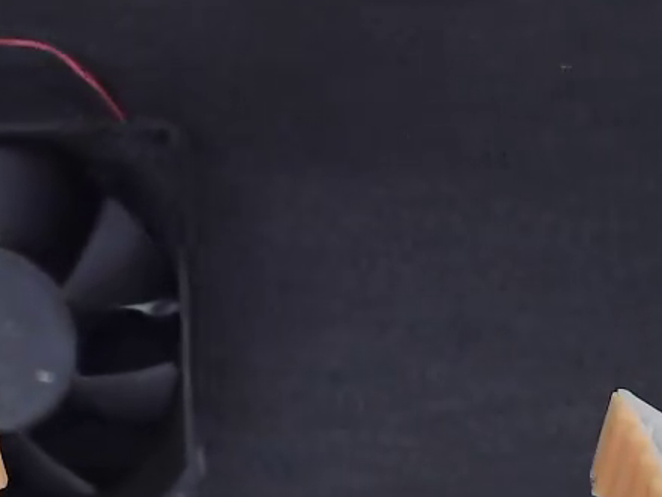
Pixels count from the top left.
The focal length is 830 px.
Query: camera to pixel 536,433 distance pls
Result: Maybe 21.5 cm.
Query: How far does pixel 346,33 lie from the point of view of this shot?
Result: About 19.1 cm.
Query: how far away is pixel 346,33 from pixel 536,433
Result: 11.6 cm
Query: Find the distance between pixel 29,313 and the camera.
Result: Close to 16.5 cm.
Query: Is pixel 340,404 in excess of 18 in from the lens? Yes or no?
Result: no
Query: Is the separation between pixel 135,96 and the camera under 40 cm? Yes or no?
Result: yes
